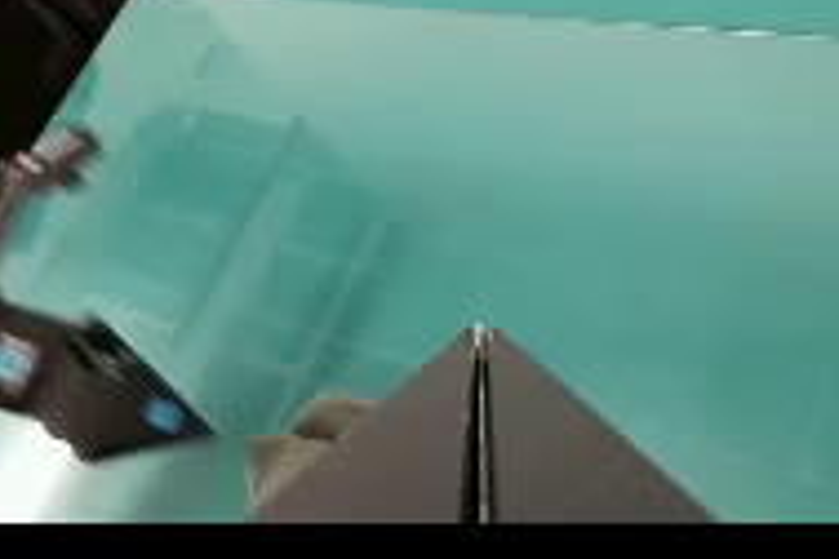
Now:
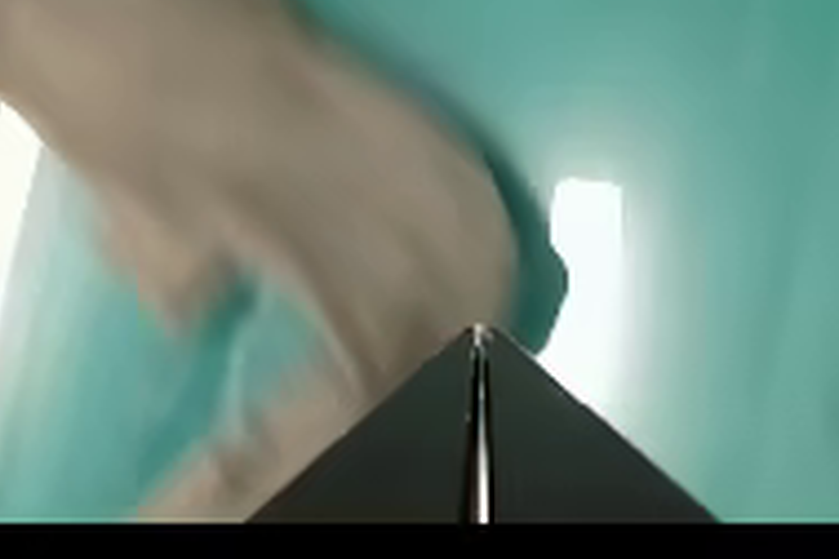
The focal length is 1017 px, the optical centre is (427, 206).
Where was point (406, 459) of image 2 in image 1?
on the gripper
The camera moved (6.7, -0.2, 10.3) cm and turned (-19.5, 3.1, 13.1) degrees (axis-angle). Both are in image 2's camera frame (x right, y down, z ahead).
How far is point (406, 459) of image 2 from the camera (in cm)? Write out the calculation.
In image 1: it moves with the camera, so can't triangulate
Depth ≈ 11.8 cm
